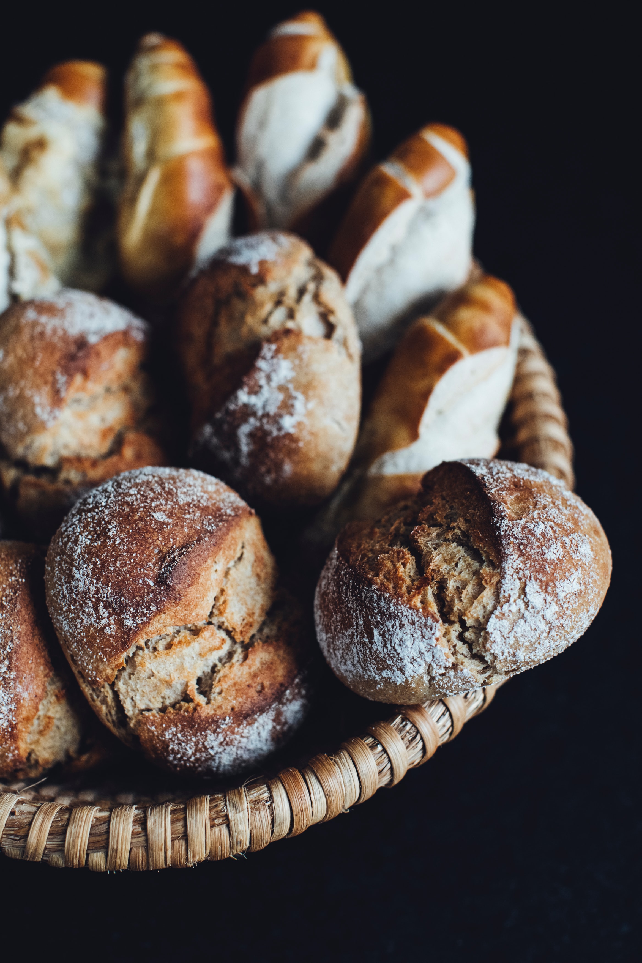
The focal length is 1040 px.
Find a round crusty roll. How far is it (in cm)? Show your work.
Position in the image: (178, 621)
Opposite edges: (112, 479), (247, 766)
Apparent span = sqrt((247 - 112)^2 + (766 - 479)^2) = 317 px
True span: about 10.0 cm
Distance from the camera = focal length * true span / apparent span = 1040 * 10.0 / 317 = 32.8 cm
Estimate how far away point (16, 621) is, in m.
0.334
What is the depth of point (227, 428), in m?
0.375
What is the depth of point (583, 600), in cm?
31.1
